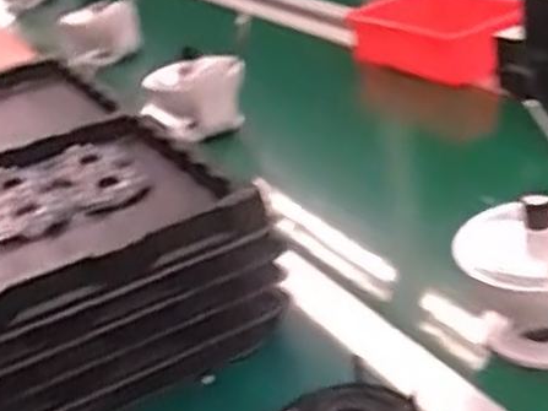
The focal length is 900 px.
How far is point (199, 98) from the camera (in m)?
1.13
